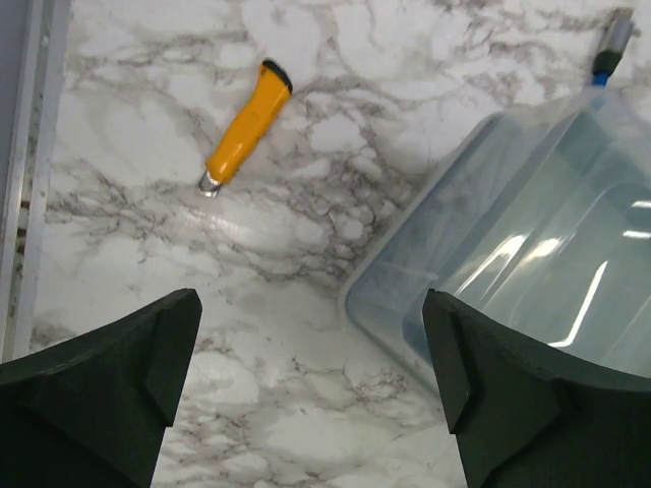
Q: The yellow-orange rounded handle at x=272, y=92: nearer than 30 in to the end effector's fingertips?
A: Yep
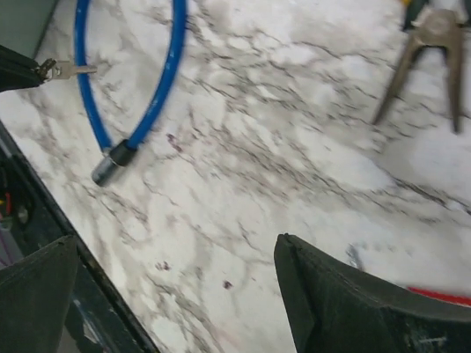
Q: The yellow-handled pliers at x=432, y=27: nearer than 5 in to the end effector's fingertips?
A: Nope
